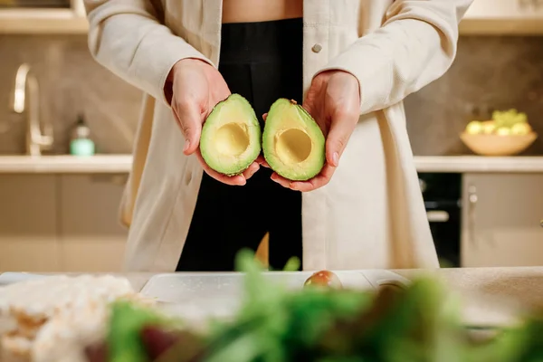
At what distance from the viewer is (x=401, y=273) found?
765 mm

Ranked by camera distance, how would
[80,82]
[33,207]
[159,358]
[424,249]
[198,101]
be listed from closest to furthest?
[159,358]
[198,101]
[424,249]
[33,207]
[80,82]

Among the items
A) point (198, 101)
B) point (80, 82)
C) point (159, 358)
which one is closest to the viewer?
point (159, 358)

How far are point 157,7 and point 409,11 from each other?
1.52 ft

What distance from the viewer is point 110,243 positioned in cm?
199

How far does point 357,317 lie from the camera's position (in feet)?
0.76

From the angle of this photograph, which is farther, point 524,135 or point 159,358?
point 524,135

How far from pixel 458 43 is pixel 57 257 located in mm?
1742

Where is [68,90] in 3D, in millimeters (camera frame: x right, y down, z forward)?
(-823, -368, 2393)

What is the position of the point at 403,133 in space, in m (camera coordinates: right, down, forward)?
(0.22, -0.08, 0.99)

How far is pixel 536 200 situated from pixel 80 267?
5.07ft

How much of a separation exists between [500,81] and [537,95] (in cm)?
16

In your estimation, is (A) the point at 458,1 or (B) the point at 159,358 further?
(A) the point at 458,1

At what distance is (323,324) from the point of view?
23 centimetres

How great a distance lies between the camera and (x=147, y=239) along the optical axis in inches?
39.6

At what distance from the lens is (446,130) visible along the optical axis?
2.43 metres

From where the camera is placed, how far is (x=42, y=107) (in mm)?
2398

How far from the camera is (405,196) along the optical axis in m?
0.99

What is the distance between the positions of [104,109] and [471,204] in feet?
4.78

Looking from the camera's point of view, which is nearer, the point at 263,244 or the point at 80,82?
the point at 263,244

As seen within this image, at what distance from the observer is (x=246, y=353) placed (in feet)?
0.71

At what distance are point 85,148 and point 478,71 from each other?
1.60m

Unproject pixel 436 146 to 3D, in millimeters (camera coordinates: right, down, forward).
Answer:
(680, -143, 2432)
